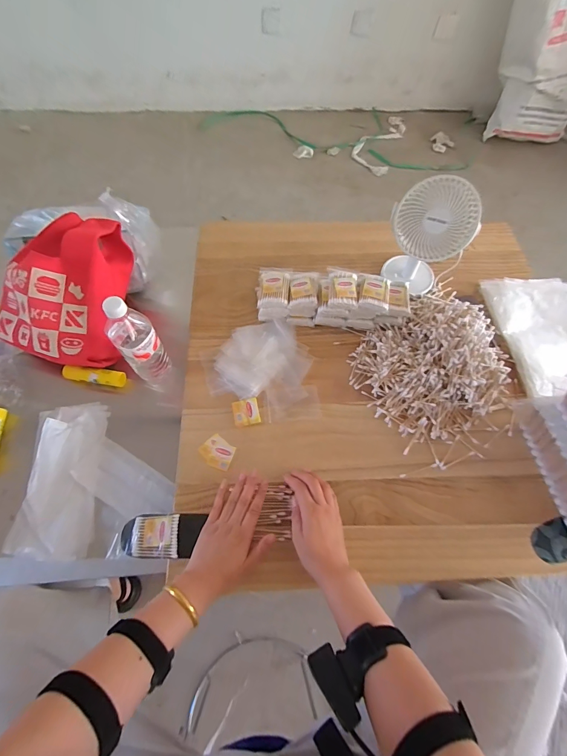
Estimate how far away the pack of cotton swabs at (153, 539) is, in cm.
52.7
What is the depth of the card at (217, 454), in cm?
58.5
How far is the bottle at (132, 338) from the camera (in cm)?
60.1
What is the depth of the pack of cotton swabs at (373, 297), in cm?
65.1
